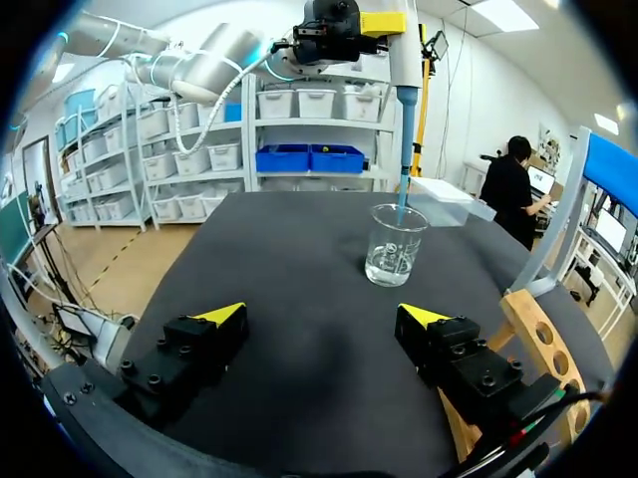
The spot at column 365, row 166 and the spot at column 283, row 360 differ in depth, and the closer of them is the spot at column 283, row 360.
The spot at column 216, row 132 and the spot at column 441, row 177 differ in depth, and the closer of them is the spot at column 216, row 132.
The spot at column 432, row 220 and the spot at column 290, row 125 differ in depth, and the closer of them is the spot at column 432, row 220.
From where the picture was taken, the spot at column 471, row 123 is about one hundred eighty-eight centimetres away.
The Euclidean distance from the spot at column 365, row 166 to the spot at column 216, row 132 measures one hundred fifty-two centimetres.
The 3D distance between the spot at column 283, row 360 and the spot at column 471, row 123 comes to two hundred ninety-four centimetres.
